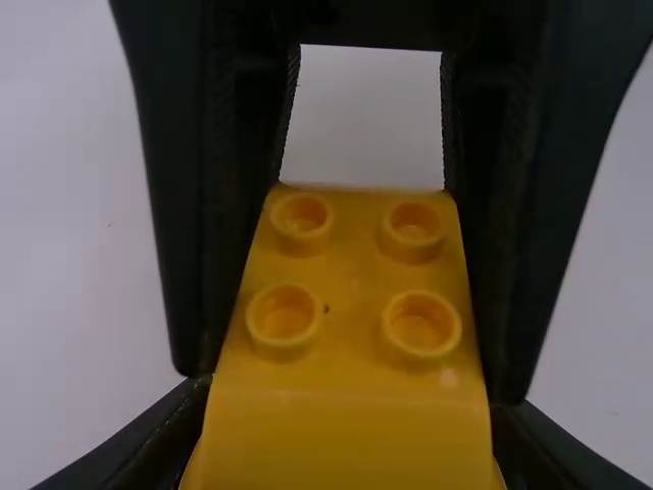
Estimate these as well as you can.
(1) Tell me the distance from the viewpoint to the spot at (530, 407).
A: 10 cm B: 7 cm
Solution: B: 7 cm
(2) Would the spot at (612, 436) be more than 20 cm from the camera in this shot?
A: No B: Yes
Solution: A: No
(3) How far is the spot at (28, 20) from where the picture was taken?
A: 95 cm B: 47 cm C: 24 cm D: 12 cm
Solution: C: 24 cm
